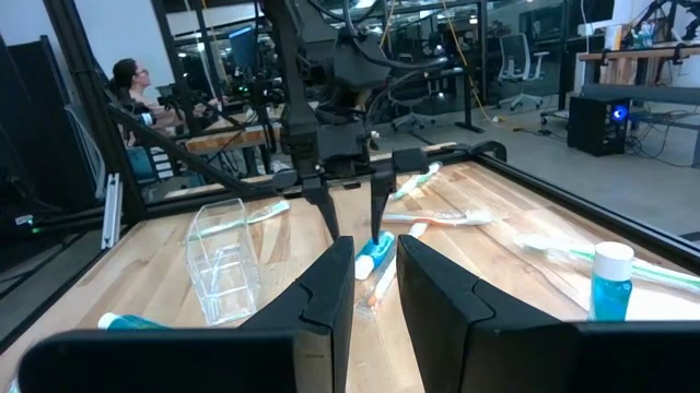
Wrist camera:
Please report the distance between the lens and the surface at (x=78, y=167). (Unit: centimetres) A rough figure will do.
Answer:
338 centimetres.
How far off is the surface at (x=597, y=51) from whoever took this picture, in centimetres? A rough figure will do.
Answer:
350 centimetres.
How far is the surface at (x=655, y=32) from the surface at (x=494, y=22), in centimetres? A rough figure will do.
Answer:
209 centimetres.
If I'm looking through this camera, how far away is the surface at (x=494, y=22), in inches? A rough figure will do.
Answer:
187 inches.
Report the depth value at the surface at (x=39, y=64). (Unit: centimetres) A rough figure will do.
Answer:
318 centimetres.
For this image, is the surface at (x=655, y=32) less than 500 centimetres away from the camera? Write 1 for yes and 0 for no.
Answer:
1
